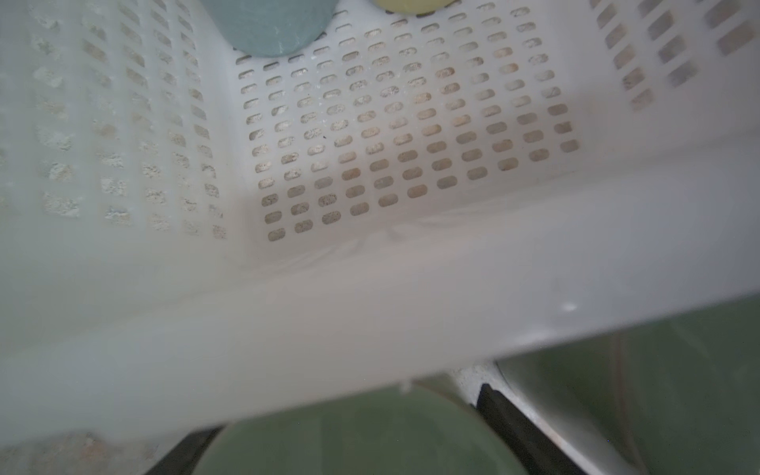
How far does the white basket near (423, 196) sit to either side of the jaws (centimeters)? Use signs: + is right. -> +2.7
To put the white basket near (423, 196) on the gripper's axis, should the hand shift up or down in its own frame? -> up
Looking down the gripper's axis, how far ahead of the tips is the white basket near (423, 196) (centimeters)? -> 7.1
